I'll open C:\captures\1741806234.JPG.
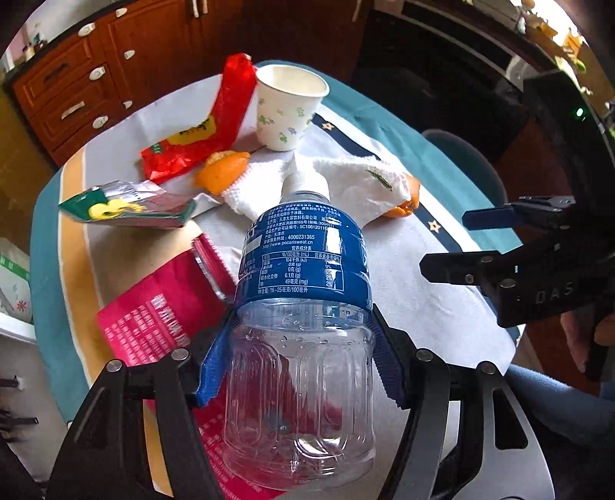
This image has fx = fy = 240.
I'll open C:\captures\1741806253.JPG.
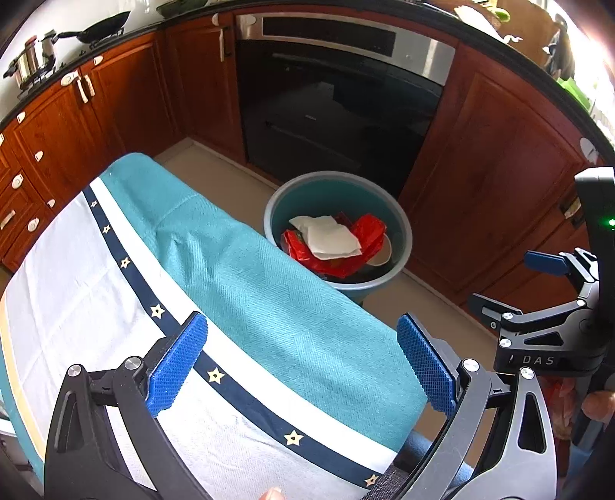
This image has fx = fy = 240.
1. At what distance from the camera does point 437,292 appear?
It's roughly 66.7 centimeters from the lens.
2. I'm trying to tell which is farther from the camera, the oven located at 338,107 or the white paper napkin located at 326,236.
That would be the oven.
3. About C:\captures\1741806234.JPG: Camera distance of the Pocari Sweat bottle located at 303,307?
The Pocari Sweat bottle located at 303,307 sits about 8.6 centimeters away.
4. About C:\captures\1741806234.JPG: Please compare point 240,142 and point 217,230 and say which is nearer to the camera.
The closer one is point 217,230.
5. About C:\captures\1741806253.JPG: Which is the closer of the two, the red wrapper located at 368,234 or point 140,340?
Point 140,340 sits closer.
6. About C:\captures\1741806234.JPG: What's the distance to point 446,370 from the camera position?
About 6.2 centimeters from the camera.
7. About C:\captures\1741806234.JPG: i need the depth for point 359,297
About 9.4 centimeters from the camera.
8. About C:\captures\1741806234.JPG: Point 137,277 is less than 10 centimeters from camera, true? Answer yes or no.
no
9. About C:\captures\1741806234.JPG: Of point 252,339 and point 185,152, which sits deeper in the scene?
Point 185,152, by depth.
